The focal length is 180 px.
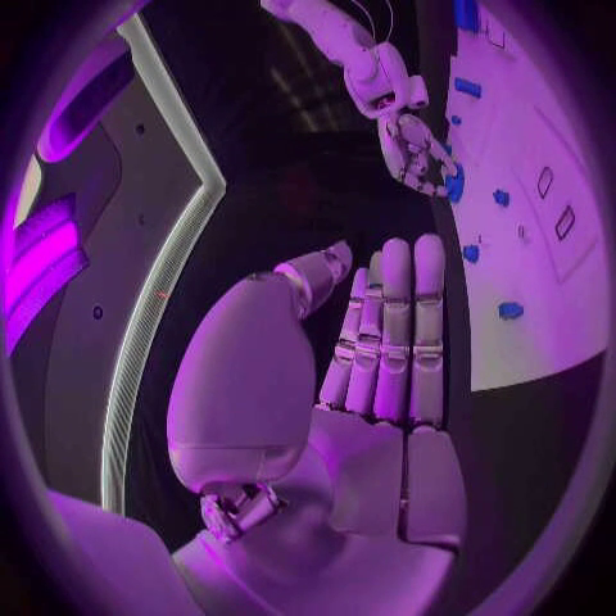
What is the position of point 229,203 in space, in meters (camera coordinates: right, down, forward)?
(-0.701, -0.709, 1.291)

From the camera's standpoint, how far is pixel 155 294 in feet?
3.494

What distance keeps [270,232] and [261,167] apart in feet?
2.414

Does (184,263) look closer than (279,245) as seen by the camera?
No

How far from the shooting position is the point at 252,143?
1126mm

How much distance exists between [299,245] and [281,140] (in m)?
0.811

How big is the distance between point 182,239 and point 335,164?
132.1 cm

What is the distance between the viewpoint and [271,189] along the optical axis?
1079 mm

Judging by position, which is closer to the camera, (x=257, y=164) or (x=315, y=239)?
(x=315, y=239)

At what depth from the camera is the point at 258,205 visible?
3.529 ft

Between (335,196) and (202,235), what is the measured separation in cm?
119.8

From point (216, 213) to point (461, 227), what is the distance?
5.493 ft

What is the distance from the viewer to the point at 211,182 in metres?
1.356

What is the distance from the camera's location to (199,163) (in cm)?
121.4

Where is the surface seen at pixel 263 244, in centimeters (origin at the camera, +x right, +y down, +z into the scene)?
(-26.2, -27.6, 91.4)

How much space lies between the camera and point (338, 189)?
0.828 metres

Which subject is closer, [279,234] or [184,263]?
[279,234]

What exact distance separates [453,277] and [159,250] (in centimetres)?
179.8

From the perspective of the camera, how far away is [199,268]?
1132 millimetres

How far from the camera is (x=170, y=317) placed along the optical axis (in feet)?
3.618

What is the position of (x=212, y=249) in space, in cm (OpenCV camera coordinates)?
(-73.3, -34.2, 114.4)
